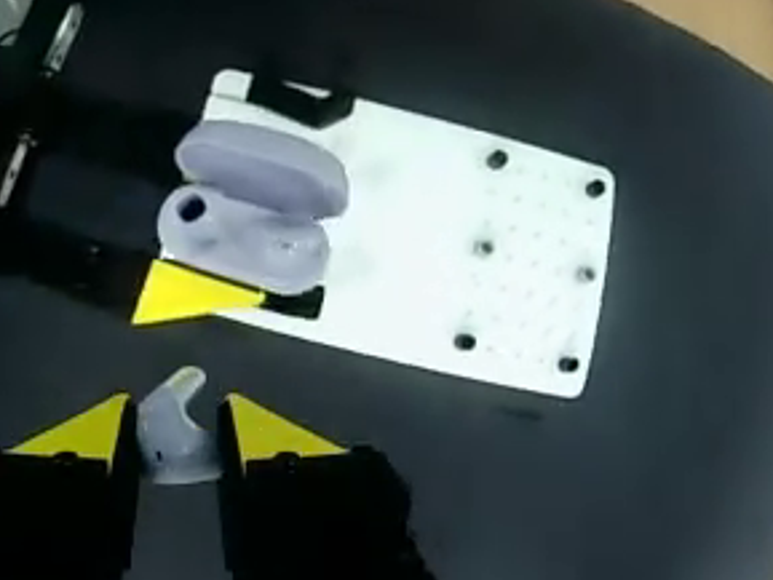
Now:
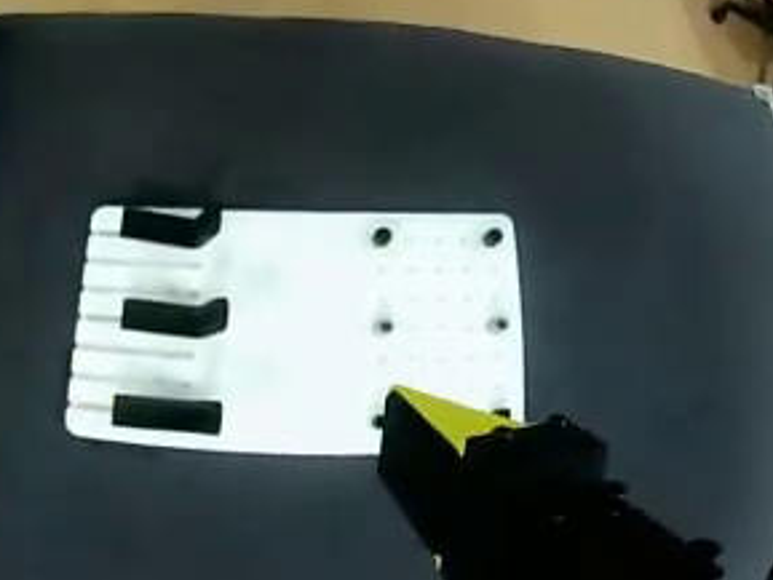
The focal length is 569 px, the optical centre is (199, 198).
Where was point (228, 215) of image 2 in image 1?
[359, 103]
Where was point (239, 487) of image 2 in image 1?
[323, 384]
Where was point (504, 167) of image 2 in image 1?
[614, 125]
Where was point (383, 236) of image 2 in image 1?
[499, 159]
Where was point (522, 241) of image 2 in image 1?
[619, 201]
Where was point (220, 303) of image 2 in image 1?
[342, 187]
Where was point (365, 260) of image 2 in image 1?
[477, 178]
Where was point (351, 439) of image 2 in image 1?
[435, 355]
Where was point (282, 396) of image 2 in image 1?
[377, 294]
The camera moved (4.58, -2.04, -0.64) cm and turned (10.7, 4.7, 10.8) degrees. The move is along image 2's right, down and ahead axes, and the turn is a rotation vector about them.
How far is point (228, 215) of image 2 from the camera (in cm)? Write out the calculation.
Same point in image 1: (359, 103)
Lens distortion: small
Corrected for the turn = (359, 103) rotated by (-10.7, -4.7, -10.8) degrees = (298, 187)
Disparity in x = 298 - 228 = 70 px
Pixels from centre = 298 - 199 = 99 px
Depth = (focal length · move right - pixels from centre · move ahead) / disparity = (569 · 4.58 - 99 · (-0.64)) / 70 = (2606.02 - (-63.36)) / 70 = 2669.38 / 70 = 38.1 cm
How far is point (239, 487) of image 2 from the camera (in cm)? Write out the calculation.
Same point in image 1: (323, 384)
Lens distortion: too large to triangulate
Depth ≈ 32.0 cm
